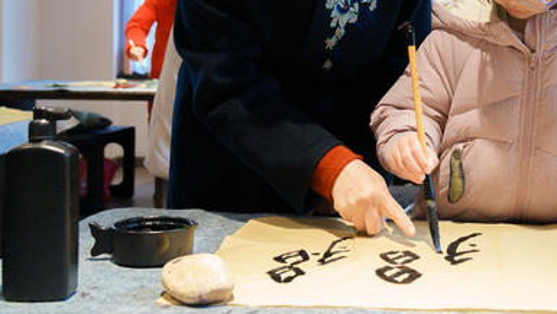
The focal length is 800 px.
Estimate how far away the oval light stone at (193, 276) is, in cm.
83.2
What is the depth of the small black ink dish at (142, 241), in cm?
97.0
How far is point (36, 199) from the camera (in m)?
0.82
